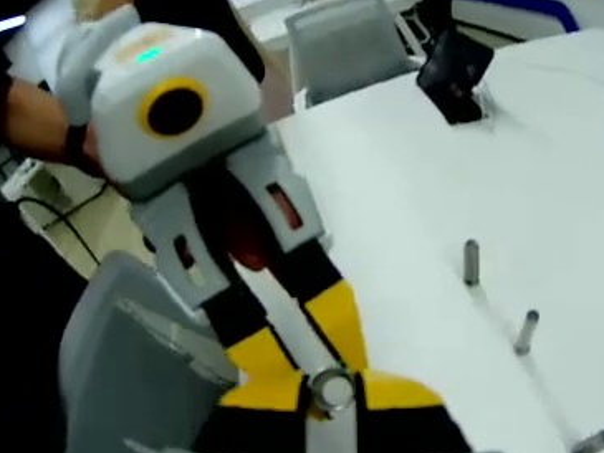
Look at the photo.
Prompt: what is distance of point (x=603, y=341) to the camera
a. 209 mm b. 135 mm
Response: a. 209 mm

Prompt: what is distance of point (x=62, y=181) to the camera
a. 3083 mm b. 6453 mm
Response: a. 3083 mm

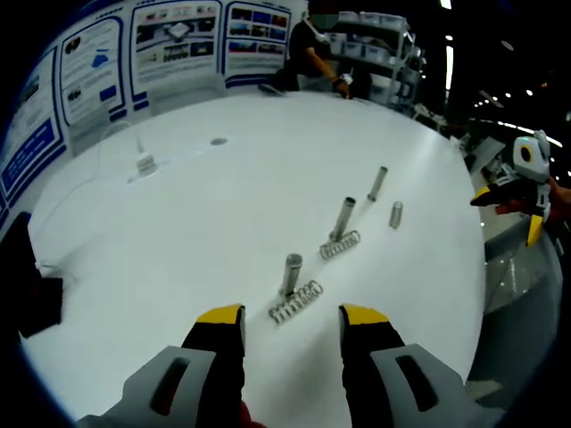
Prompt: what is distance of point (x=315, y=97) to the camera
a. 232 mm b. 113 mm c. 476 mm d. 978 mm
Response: d. 978 mm

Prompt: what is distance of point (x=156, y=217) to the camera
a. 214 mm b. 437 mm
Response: a. 214 mm

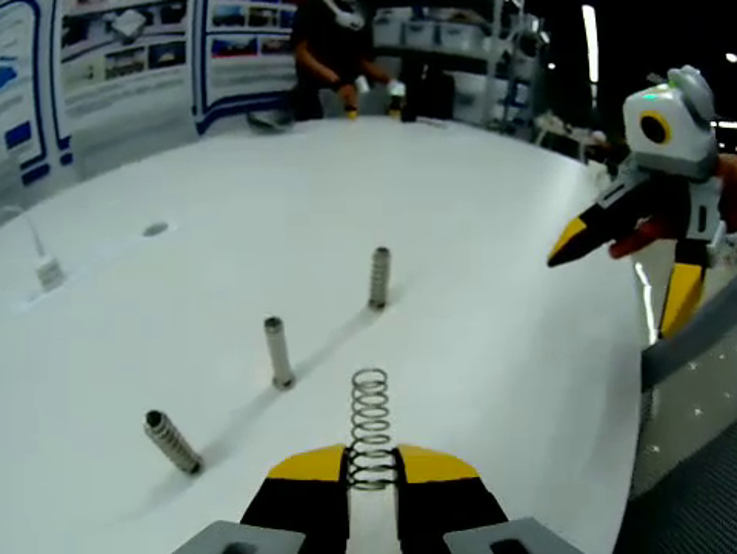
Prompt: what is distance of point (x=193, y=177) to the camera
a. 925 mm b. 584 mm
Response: b. 584 mm

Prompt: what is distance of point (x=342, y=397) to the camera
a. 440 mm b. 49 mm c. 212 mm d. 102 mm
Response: c. 212 mm

